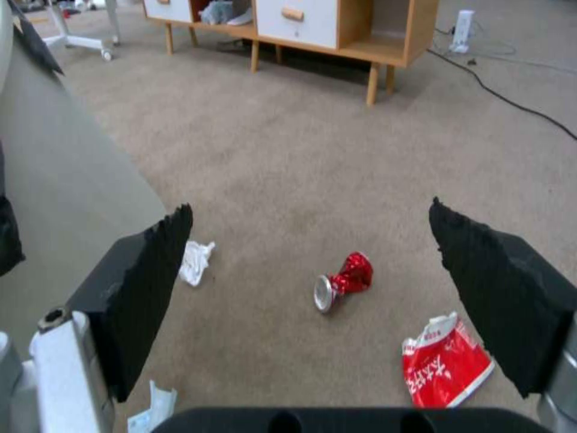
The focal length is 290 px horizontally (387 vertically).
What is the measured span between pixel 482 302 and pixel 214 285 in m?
0.600

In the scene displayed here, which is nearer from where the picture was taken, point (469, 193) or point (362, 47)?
point (469, 193)

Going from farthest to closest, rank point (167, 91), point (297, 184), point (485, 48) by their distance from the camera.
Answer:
point (485, 48)
point (167, 91)
point (297, 184)

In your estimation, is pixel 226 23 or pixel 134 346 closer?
pixel 134 346

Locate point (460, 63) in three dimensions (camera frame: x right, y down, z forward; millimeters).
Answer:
(921, -624, 1569)

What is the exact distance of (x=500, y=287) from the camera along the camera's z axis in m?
0.087

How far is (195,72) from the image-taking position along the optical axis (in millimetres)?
1668

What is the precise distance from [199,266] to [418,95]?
1129 millimetres

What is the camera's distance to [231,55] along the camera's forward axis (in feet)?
6.165

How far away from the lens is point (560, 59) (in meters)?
1.532

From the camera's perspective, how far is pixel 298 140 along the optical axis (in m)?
1.068

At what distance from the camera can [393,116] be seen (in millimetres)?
1169

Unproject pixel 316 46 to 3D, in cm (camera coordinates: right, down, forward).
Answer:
(11.8, -56.8, 129.4)

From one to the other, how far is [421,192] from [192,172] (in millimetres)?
704

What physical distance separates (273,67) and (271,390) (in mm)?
1463

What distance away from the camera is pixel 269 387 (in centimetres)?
49.5

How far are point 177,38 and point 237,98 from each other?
1271mm

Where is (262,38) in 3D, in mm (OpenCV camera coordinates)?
(-137, -672, 1462)

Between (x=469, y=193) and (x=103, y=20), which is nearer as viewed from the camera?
(x=469, y=193)

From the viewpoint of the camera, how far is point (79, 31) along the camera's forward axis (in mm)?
2664

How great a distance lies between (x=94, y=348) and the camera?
2.68 inches

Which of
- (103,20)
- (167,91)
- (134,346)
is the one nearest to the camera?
(134,346)

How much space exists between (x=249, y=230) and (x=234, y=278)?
0.420 ft
